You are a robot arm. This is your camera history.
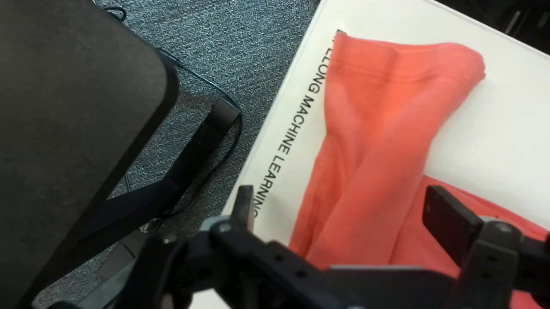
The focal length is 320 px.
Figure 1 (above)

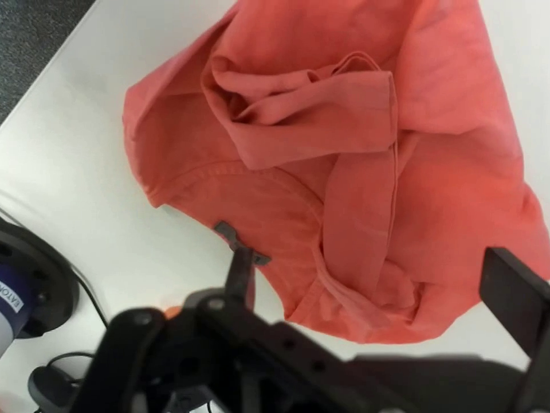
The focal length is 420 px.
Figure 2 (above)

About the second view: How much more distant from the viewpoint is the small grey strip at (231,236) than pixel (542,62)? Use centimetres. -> 9.3
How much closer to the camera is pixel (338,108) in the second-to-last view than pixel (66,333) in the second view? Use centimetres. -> 32.3
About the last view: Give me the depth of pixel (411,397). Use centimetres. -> 8.3
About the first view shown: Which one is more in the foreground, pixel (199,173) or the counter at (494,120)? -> counter at (494,120)
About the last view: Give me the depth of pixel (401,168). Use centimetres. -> 30.5
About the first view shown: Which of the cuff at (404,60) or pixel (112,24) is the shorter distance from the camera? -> pixel (112,24)
